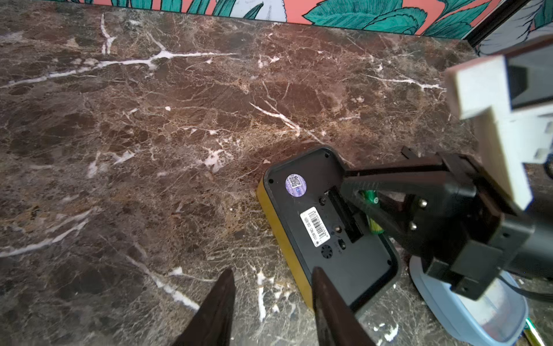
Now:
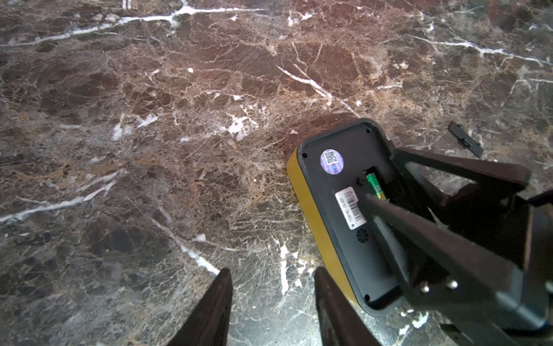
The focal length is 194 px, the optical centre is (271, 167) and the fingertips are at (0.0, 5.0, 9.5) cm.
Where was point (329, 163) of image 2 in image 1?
[293, 186]
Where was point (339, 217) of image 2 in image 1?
[304, 236]
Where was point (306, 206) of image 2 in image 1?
[276, 229]
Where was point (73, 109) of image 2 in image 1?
[46, 149]
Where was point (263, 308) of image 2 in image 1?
[242, 338]
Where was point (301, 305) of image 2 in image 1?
[279, 331]
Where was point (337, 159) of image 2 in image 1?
[300, 183]
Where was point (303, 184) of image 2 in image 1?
[270, 208]
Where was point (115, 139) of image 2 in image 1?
[90, 177]
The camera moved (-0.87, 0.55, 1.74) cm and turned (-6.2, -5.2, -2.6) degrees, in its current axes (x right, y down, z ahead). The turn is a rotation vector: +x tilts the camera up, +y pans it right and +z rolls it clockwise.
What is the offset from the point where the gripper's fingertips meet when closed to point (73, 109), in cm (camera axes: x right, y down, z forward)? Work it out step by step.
Match in image 1: (46, 149)
Lens distortion: small, but non-square pixels can throw off triangulation
Estimated depth ≈ 18.9 cm
Right of the camera ≈ -19.4 cm
Down from the camera ≈ -5.4 cm
Offset = (right, down, depth) - fingertips = (-19.4, -5.4, 18.9) - (0.0, 5.0, 9.5) = (-19.4, -10.4, 9.4) cm
Between the fingers? no
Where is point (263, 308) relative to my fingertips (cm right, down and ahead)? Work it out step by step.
Match in image 1: (242, 338)
Lens distortion: small
Without the rotation = (242, 338) rotated by (6.2, 5.2, 2.6) degrees = (255, 301)
Disparity in x = 255 - 263 = -8 px, too small to triangulate
Estimated depth ≈ 17.2 cm
Right of the camera ≈ -0.7 cm
Down from the camera ≈ 11.7 cm
Offset = (right, down, depth) - fingertips = (-0.7, 11.7, 17.2) - (0.0, 5.0, 9.5) = (-0.7, 6.7, 7.7) cm
Between the fingers? no
